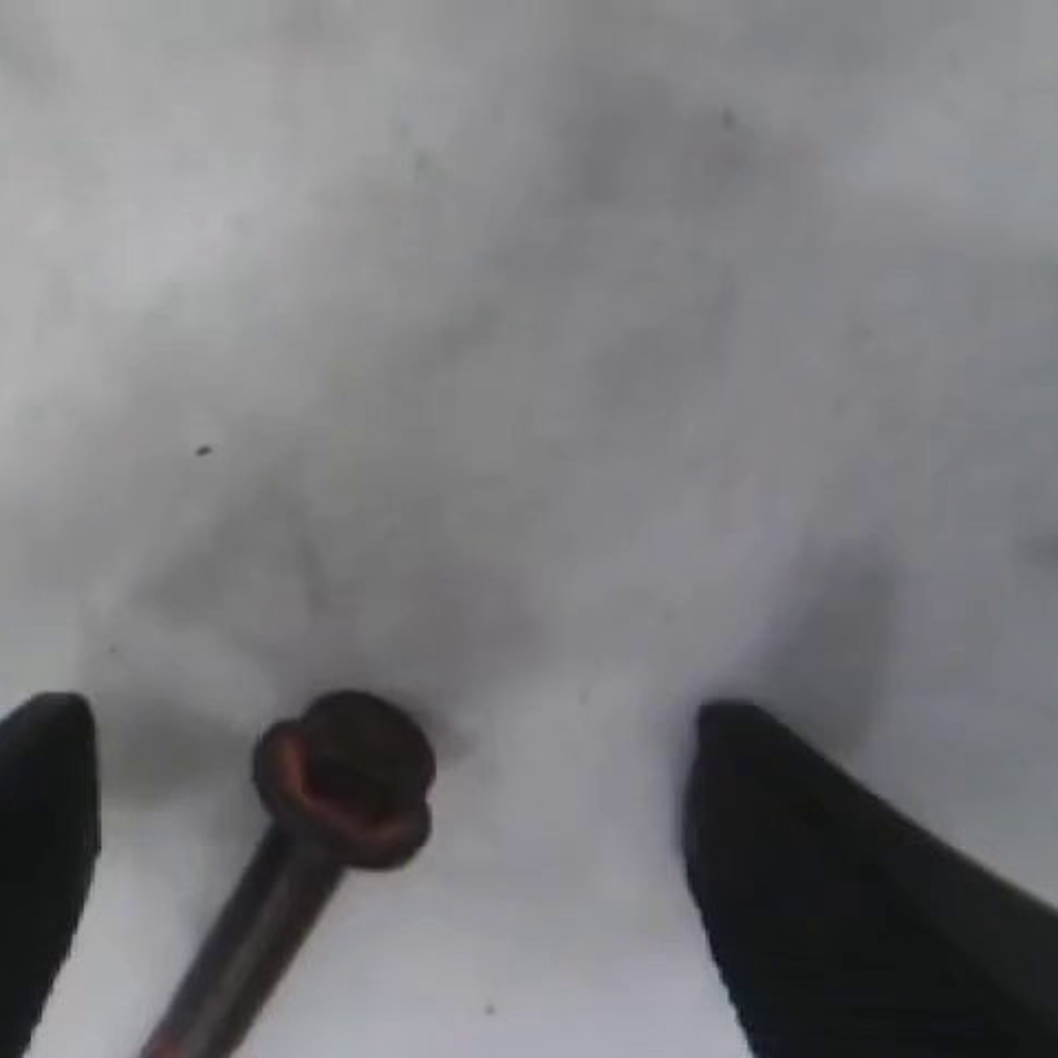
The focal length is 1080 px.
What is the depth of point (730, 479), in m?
0.112
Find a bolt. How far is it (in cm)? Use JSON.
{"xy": [344, 772], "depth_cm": 11.4}
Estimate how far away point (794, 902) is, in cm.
9.5
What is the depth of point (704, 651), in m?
0.116
